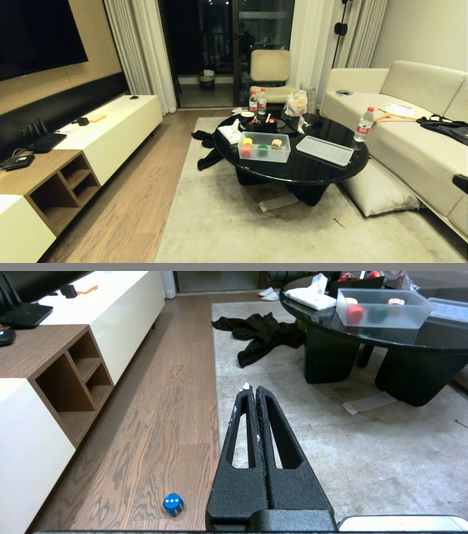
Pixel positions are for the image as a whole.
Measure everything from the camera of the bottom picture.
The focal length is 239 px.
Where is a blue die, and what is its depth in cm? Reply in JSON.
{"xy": [173, 504], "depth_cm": 72.0}
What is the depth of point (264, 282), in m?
2.726
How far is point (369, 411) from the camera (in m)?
1.081
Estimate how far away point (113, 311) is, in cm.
109.6
